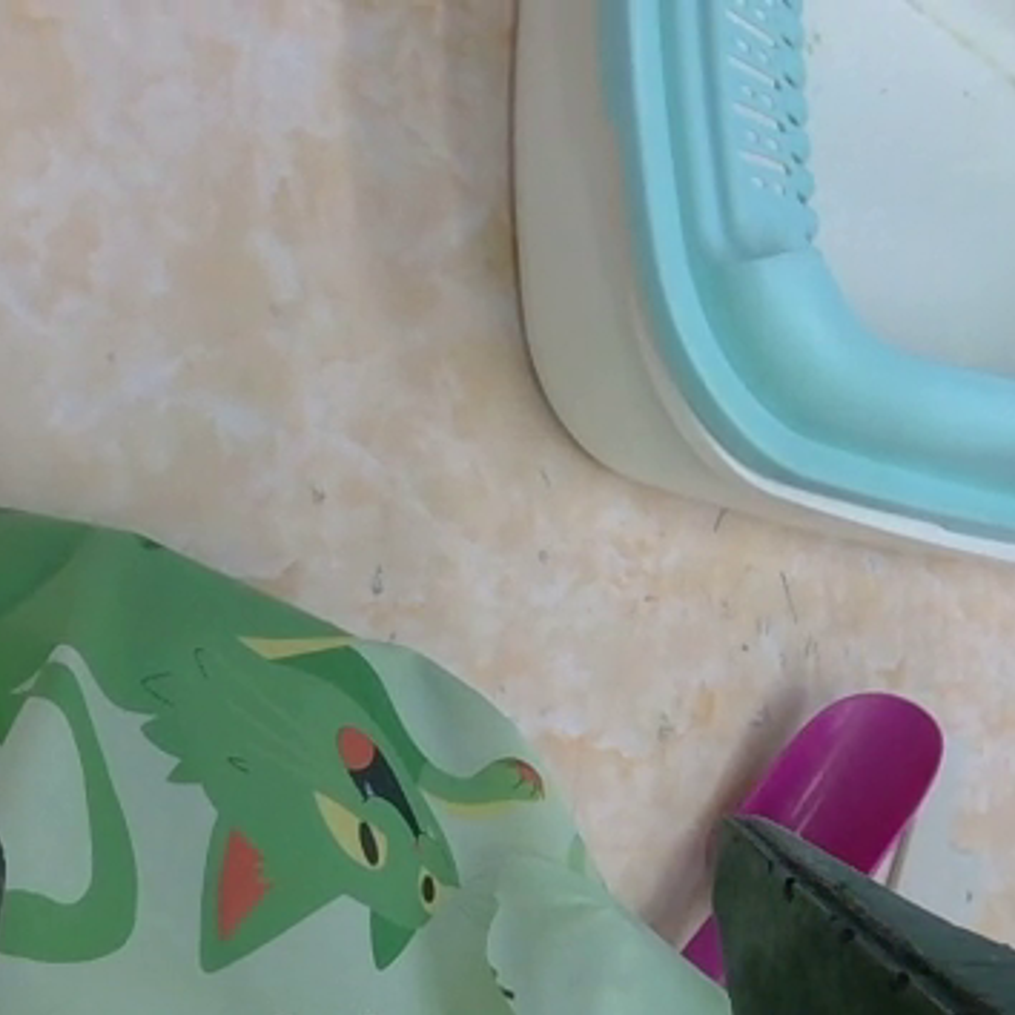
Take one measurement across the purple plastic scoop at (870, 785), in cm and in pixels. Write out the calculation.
Physical size ≈ 5.6 cm
Edge pixels: (793, 740), (914, 811)
Size in the image = √((914 - 793)² + (811 - 740)²) = 140 px
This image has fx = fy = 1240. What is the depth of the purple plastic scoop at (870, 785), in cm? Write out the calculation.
Depth = focal length × physical size / size in the image = 1240 × 5.6 / 140 = 49.6 cm
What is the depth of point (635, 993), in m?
0.28
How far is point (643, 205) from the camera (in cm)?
37.3
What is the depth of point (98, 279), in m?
0.38
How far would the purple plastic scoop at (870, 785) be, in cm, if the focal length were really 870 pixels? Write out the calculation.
Depth = focal length × physical size / size in the image = 870 × 5.6 / 140 = 34.8 cm
